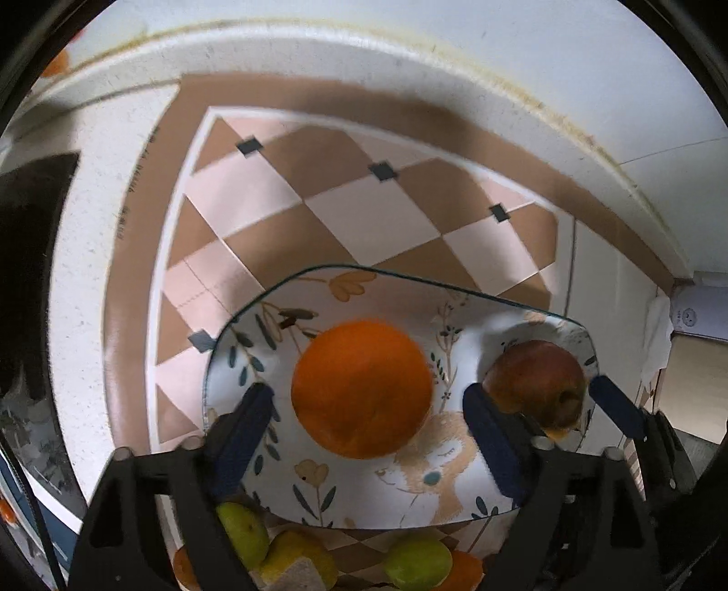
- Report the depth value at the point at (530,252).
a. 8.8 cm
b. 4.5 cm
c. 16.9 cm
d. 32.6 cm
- c
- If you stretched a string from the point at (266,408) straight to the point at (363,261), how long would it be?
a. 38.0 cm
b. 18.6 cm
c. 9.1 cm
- c
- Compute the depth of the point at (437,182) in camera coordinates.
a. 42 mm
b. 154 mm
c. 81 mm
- b
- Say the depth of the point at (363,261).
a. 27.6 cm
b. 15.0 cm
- b
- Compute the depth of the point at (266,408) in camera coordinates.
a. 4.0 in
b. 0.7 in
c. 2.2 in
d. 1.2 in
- a
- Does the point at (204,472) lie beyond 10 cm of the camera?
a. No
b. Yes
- a
